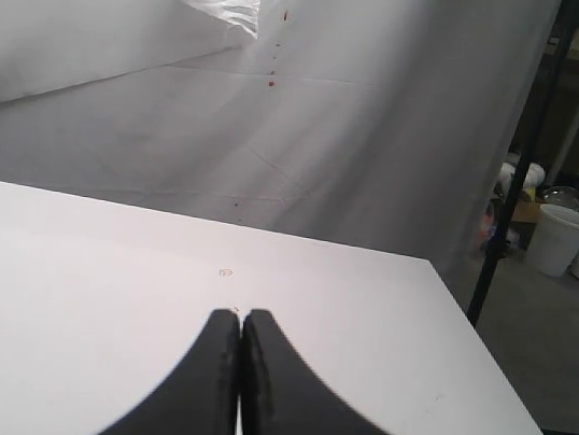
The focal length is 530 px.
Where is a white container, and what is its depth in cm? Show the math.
Position in the image: (553, 248)
Edges: (545, 274), (565, 208)
Size in the image = √((565 − 545)² + (274 − 208)²) = 69 px
True size ≈ 32.9 cm
Depth = focal length × true size ÷ size in the image = 530 × 32.9 ÷ 69 = 252.7 cm
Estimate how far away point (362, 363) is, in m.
0.481
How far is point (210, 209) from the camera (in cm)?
106.6
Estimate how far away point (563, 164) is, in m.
2.737
